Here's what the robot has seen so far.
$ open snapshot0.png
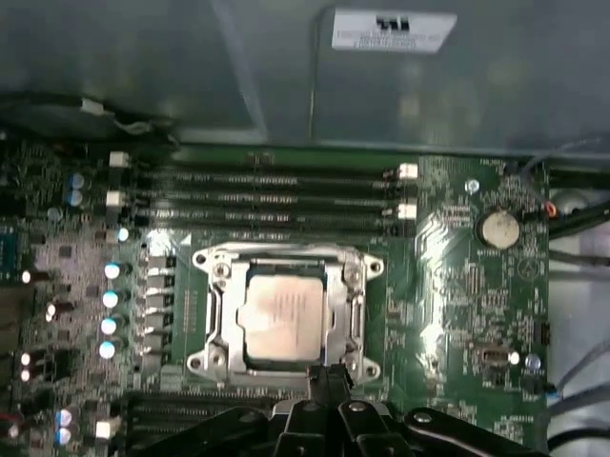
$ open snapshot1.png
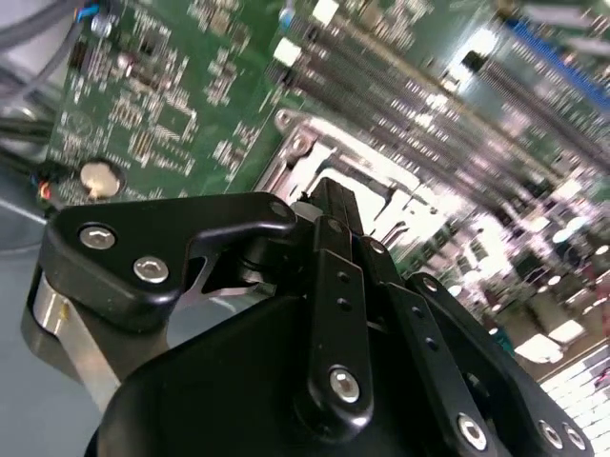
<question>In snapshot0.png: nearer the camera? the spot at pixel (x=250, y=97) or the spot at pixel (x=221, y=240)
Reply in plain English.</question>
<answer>Of the two, the spot at pixel (x=250, y=97) and the spot at pixel (x=221, y=240), the one nearest the camera is the spot at pixel (x=250, y=97).</answer>
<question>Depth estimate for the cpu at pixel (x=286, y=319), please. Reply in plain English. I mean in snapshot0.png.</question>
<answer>The distance between the lens and the cpu at pixel (x=286, y=319) is 19 cm.</answer>
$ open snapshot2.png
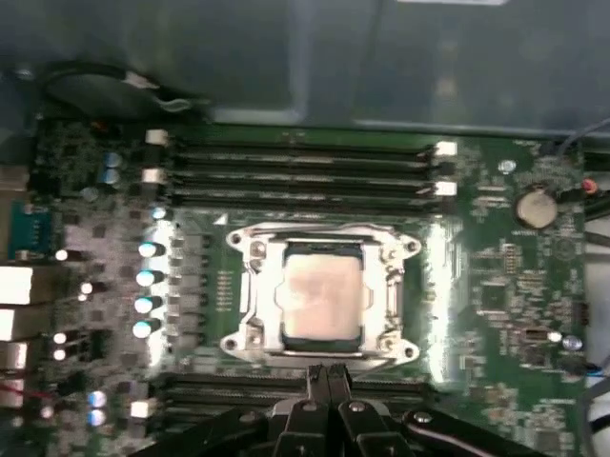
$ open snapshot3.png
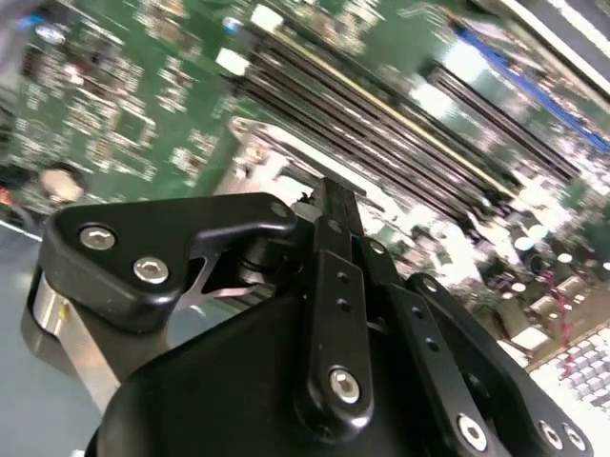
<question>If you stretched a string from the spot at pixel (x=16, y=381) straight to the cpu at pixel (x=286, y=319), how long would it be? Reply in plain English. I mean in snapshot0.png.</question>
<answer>The spot at pixel (x=16, y=381) and the cpu at pixel (x=286, y=319) sit about 15 cm from each other.</answer>
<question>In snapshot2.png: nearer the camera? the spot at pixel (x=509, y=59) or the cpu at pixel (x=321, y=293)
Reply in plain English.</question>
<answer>Weighing the spot at pixel (x=509, y=59) against the cpu at pixel (x=321, y=293) for camera distance, the nearer is the spot at pixel (x=509, y=59).</answer>
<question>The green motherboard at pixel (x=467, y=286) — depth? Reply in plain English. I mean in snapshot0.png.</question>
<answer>The estimated depth of the green motherboard at pixel (x=467, y=286) from the camera is 20 cm.</answer>
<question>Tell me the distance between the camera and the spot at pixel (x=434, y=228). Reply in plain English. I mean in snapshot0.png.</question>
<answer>The camera depth at the spot at pixel (x=434, y=228) is 21 cm.</answer>
